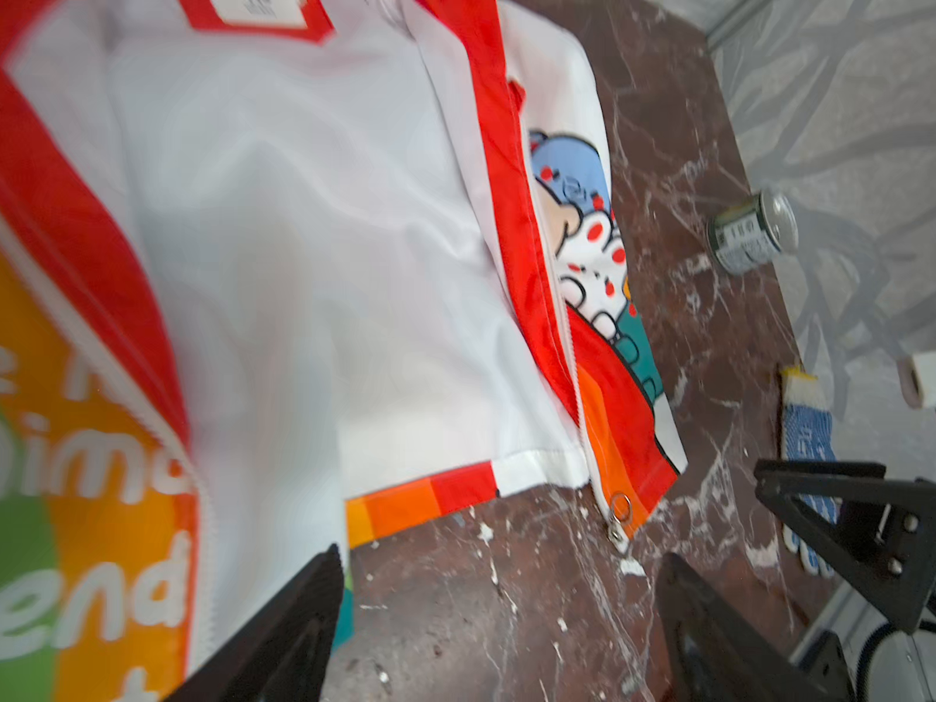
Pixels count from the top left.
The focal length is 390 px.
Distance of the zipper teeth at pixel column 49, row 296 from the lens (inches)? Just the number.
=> 5.9
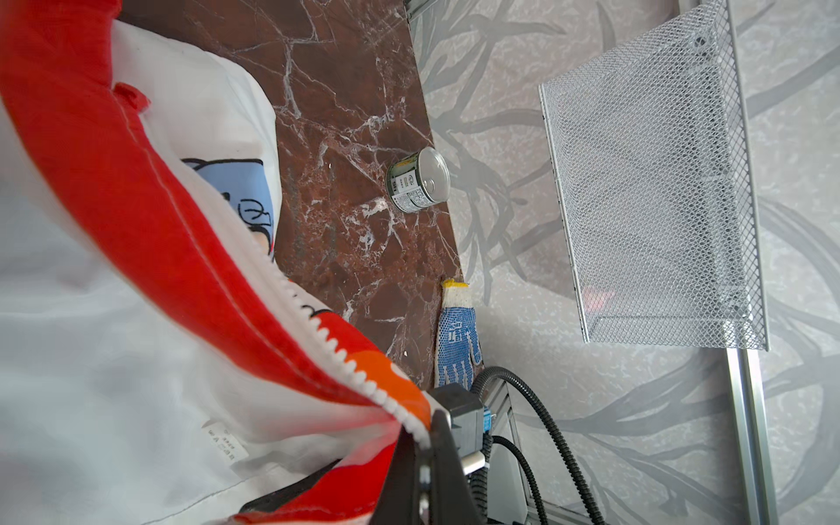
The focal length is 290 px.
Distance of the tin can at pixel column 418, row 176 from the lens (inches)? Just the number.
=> 15.3
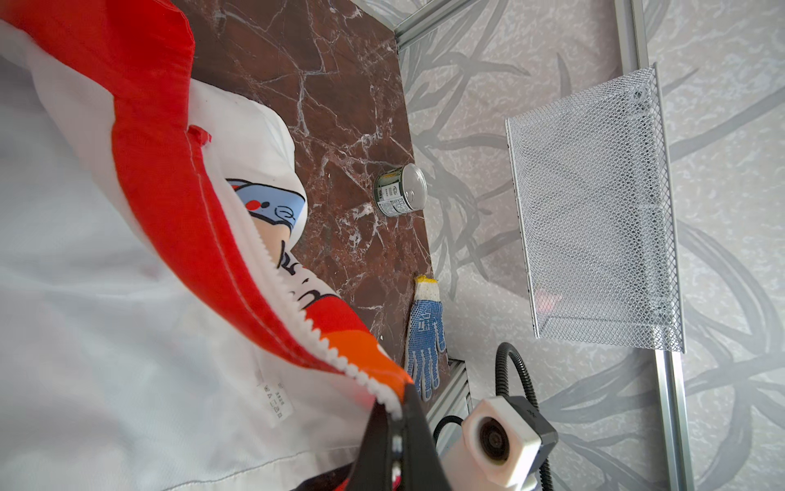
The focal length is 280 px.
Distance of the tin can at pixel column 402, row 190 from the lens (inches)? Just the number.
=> 17.0
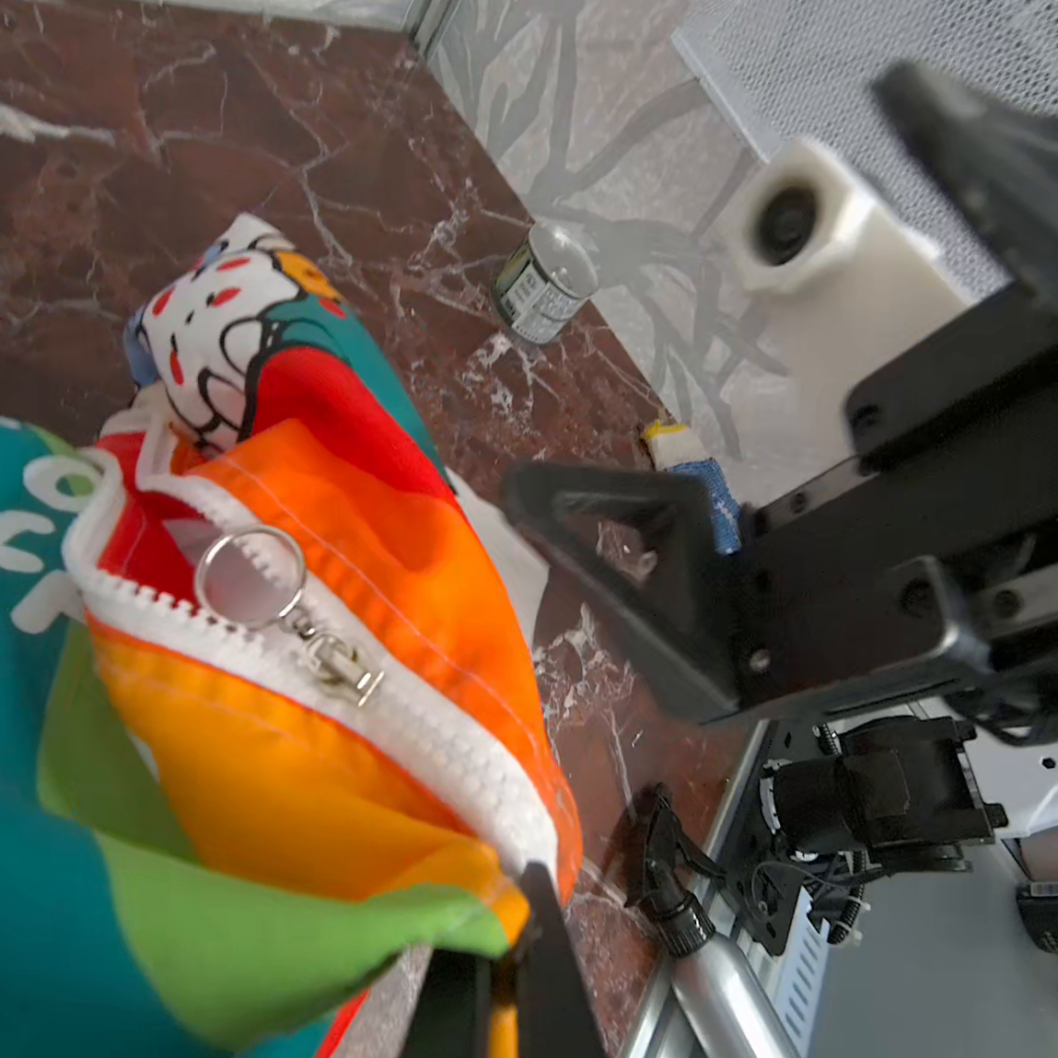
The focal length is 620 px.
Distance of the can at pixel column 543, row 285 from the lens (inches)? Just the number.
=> 20.3
